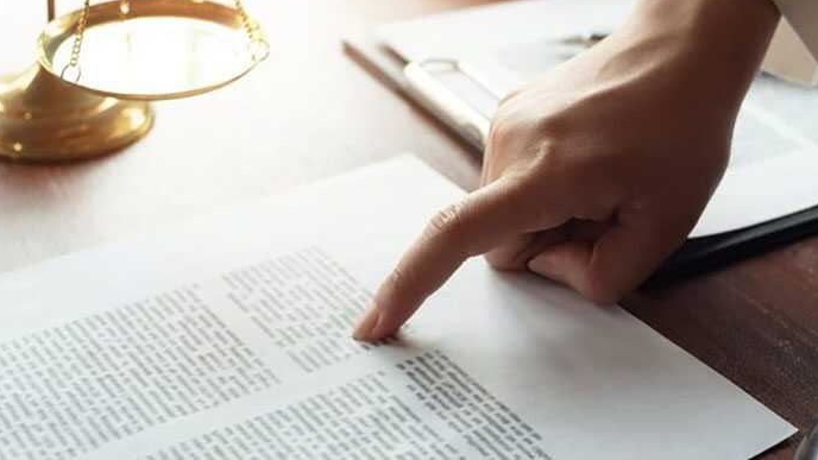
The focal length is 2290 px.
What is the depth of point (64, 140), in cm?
85.6
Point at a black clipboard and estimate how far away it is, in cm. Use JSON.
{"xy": [799, 220], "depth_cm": 84.6}
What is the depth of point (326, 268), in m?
0.80
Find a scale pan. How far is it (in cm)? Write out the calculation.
Location: (151, 48)
Edges: (39, 51), (265, 45)
Size in the image = sqrt((265 - 39)^2 + (51 - 45)^2) = 226 px
True size ≈ 8.0 cm
Depth = focal length * true size / size in the image = 2290 * 8.0 / 226 = 81.1 cm
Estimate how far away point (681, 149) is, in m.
0.80
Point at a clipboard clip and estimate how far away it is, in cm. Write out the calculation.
Location: (452, 95)
Edges: (413, 61), (489, 127)
Size in the image = sqrt((489 - 413)^2 + (127 - 61)^2) = 101 px
True size ≈ 4.0 cm
Depth = focal length * true size / size in the image = 2290 * 4.0 / 101 = 90.7 cm
